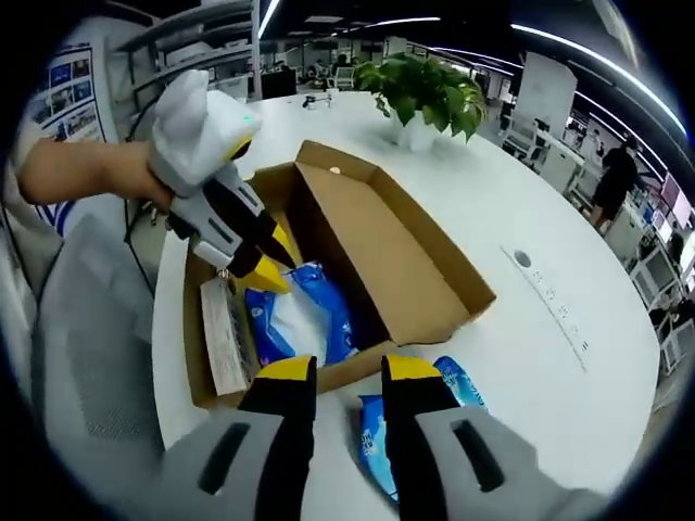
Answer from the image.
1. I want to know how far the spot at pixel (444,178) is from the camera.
~0.495 meters.
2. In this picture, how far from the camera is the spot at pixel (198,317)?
~0.175 meters.
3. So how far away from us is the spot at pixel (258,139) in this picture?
~0.639 meters.
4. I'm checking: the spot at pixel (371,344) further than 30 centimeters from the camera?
No.
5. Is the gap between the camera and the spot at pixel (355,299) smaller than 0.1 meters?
No.
